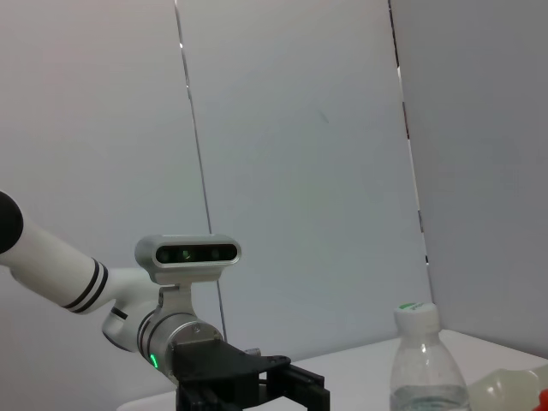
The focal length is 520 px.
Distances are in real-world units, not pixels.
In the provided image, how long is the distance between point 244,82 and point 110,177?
27.4 centimetres

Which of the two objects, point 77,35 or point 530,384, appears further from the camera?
point 77,35

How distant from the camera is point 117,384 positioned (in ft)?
2.68

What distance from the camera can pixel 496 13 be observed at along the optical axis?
0.74 meters

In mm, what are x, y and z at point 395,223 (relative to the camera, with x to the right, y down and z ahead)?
(215, 32, 969)

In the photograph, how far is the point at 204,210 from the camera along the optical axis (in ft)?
2.83

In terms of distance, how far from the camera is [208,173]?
0.86 meters

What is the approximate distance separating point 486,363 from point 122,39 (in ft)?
2.44

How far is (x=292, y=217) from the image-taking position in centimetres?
90.7

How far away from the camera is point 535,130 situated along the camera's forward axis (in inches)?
27.82

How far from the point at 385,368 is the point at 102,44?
670 millimetres

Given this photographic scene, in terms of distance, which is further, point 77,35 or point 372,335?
point 372,335

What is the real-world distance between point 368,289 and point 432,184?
223 mm

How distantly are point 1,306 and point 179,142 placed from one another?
36.0cm

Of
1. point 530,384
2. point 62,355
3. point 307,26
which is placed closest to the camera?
point 530,384

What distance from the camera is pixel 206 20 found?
34.31 inches

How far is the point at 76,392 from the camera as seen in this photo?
2.616 feet

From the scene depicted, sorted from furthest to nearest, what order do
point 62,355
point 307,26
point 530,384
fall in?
point 307,26 → point 62,355 → point 530,384

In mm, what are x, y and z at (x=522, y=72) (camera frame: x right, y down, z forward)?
(331, -183, 714)

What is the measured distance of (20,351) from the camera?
2.544 ft

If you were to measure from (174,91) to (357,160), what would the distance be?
0.35 m

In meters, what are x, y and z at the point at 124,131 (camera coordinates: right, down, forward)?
(-0.246, -0.120, 0.827)

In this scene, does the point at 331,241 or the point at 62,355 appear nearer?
the point at 62,355
